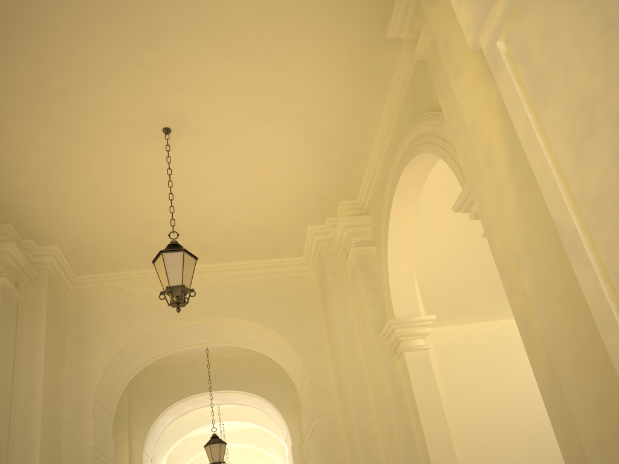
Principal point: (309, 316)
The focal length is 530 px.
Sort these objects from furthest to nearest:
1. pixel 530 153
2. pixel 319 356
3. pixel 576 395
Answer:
pixel 319 356
pixel 576 395
pixel 530 153

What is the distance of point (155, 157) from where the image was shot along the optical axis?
704 cm

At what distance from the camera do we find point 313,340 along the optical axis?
951cm

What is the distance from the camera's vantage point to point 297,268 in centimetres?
997

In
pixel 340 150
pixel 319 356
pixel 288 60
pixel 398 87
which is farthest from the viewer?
pixel 319 356

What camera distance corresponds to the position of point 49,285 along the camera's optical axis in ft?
27.7

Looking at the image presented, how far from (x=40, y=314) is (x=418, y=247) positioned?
22.7 feet

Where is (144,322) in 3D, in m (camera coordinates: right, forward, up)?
(-2.90, 9.32, -0.10)

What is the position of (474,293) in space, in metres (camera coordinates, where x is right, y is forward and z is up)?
(4.12, 13.20, 0.56)

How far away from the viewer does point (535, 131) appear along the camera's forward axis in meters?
2.17

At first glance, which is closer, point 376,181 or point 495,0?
point 495,0

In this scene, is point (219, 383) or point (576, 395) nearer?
point (576, 395)

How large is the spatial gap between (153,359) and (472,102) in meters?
8.33

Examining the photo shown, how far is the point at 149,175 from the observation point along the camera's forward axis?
24.1ft

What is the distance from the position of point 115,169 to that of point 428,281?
291 inches

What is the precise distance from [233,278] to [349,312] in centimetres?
244

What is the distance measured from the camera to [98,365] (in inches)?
351

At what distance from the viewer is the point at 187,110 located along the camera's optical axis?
6414 mm

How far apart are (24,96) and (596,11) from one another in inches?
236

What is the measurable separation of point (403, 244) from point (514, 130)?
4307 millimetres

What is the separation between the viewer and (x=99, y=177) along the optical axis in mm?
7222

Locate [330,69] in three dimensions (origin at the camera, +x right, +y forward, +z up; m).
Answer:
(0.25, 6.20, 2.89)

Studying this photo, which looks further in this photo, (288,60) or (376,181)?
(376,181)
